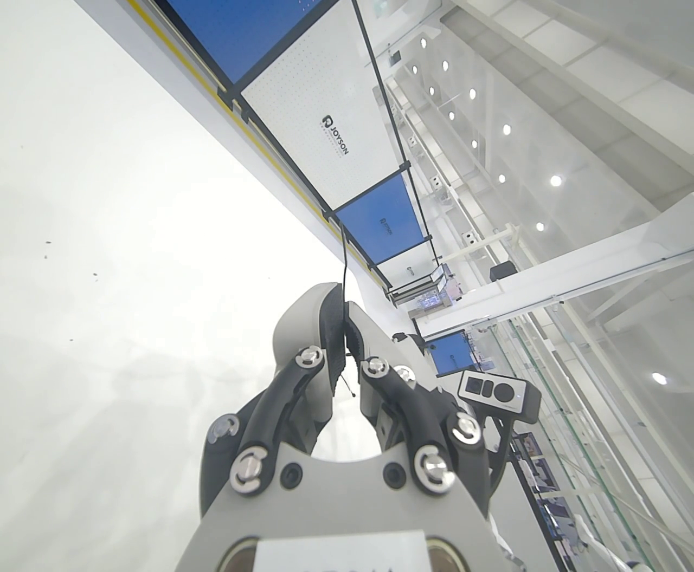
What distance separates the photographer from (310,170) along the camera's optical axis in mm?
2203

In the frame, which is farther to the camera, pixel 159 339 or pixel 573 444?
pixel 573 444

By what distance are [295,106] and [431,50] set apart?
431.4cm

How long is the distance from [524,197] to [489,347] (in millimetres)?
2403

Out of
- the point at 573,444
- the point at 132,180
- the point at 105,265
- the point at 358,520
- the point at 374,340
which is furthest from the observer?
the point at 573,444

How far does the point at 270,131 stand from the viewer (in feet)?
6.304

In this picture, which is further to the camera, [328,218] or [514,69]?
[514,69]

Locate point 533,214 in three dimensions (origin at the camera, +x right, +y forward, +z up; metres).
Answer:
(2.876, 3.625, 1.234)

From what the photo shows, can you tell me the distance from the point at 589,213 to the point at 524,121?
59.11 inches

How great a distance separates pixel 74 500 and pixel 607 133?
4044 millimetres

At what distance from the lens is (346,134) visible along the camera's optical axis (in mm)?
1987

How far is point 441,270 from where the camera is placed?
11.922ft

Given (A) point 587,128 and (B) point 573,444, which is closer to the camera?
(A) point 587,128

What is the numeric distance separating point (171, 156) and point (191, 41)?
1961 millimetres

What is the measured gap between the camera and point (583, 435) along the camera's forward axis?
3.576m

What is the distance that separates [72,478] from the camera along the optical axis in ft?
0.413

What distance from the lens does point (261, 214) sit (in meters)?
0.423

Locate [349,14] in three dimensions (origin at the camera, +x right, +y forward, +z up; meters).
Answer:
(0.063, 1.425, 1.692)

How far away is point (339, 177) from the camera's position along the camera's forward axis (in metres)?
2.285

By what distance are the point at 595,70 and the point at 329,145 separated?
2776 millimetres

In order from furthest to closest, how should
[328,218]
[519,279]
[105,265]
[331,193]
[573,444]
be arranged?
[573,444] > [519,279] > [328,218] > [331,193] > [105,265]

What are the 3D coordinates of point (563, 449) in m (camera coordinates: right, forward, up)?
(3.517, 3.737, -2.378)

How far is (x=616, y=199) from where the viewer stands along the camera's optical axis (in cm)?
243.1
